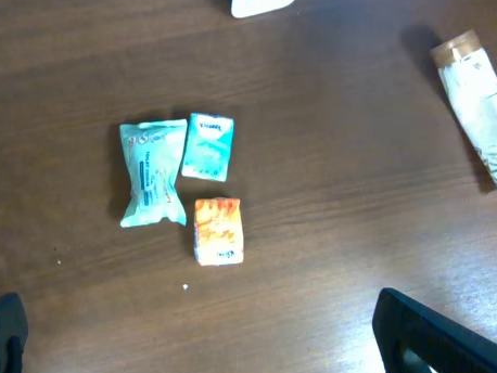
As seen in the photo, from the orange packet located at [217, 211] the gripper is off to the left.
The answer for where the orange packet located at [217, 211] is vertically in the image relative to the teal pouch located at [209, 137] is down.
